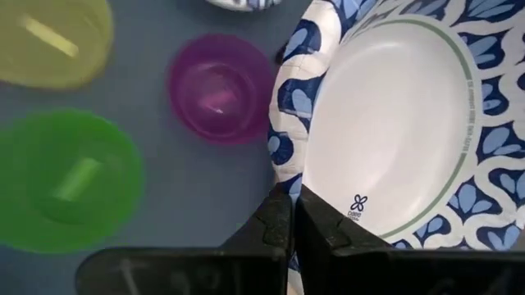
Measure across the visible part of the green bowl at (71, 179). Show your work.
Actual size ~ 12.1 cm
Edges: (71, 111), (71, 250)
Size in pixels = 250 - 111 = 139 px
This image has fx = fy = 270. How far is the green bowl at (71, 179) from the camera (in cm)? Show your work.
Depth = focal length * actual size / size in pixels = 270 * 12.1 / 139 = 23.5 cm
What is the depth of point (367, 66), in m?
0.148
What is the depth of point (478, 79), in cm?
16.2
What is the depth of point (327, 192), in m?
0.153
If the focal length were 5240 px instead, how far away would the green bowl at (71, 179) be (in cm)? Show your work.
Depth = focal length * actual size / size in pixels = 5240 * 12.1 / 139 = 456.1 cm
